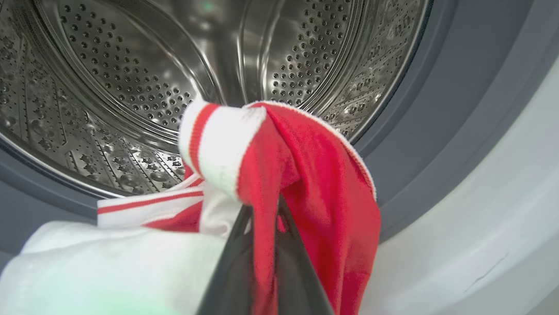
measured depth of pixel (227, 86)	16.8 in
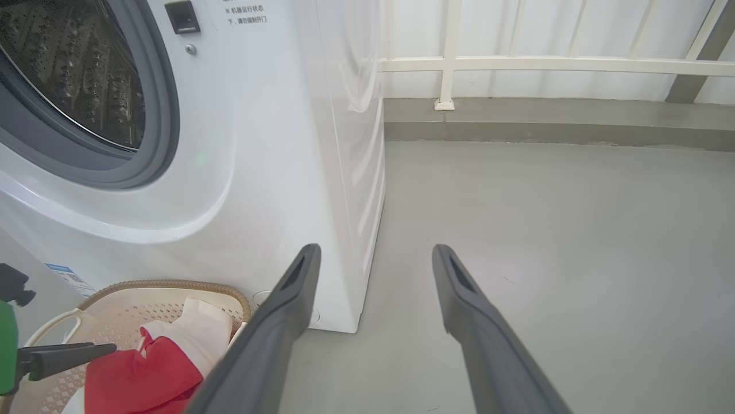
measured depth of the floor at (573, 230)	23.0 in
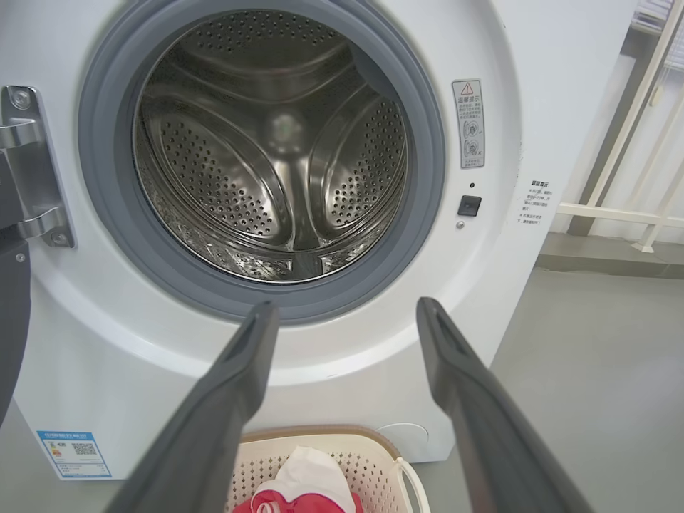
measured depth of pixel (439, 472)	19.2 in
